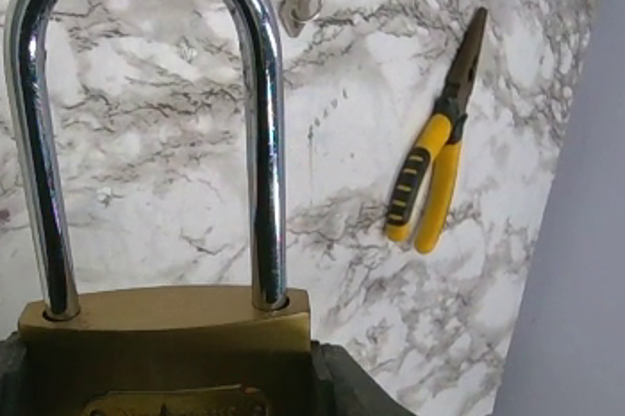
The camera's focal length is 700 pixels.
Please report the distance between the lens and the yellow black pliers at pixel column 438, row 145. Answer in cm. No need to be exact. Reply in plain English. Looks like 44cm.
